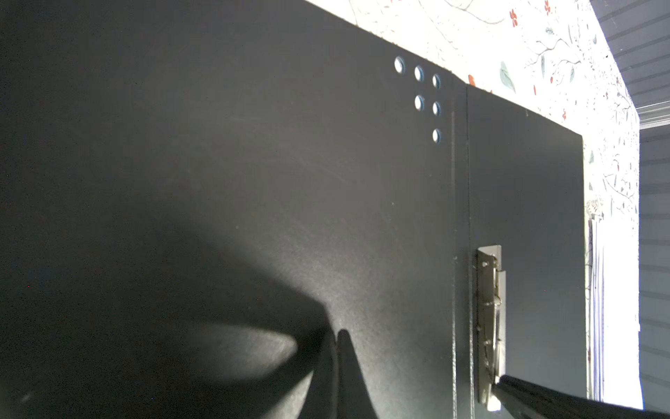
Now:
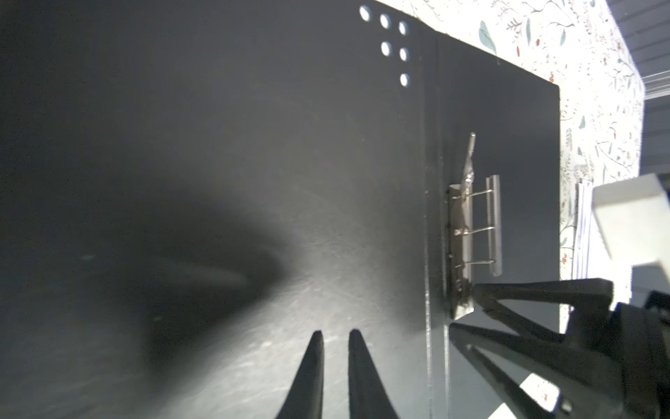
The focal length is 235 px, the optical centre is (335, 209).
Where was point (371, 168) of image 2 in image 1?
[399, 240]
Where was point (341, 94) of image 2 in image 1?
[368, 159]
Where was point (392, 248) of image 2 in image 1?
[421, 329]
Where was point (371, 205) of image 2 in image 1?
[399, 284]
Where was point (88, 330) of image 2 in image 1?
out of view
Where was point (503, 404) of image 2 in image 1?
out of view
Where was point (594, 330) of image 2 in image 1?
out of view
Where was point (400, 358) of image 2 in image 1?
out of view
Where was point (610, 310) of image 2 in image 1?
out of view
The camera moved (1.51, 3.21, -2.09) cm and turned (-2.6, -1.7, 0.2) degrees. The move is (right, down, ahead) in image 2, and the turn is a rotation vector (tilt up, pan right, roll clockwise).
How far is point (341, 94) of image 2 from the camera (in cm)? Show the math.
In image 1: (368, 159)
Lens distortion: small, but non-square pixels can throw off triangulation
Depth ~ 13.0 cm
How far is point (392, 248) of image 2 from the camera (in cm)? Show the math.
In image 1: (421, 329)
Lens distortion: small, but non-square pixels can throw off triangulation
Depth ~ 15.1 cm
